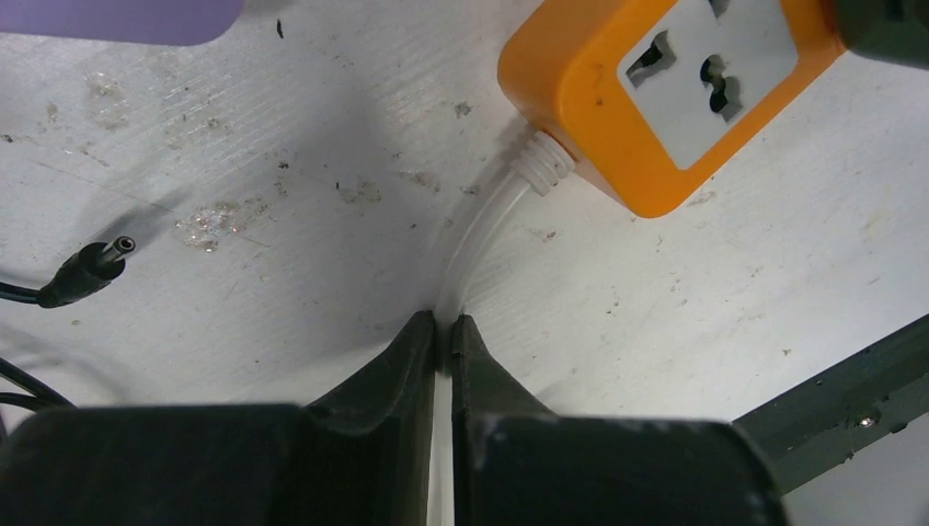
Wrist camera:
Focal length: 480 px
<question>Which way, left or right in the image, would the black barrel connector at 94,267 be shoved if the orange socket at 593,133 were pushed straight into it?</question>
<answer>left</answer>
<question>Relative to the gripper in the camera image, which side does the black barrel connector at 94,267 leave unoccupied, left or right?</question>
<answer>right</answer>
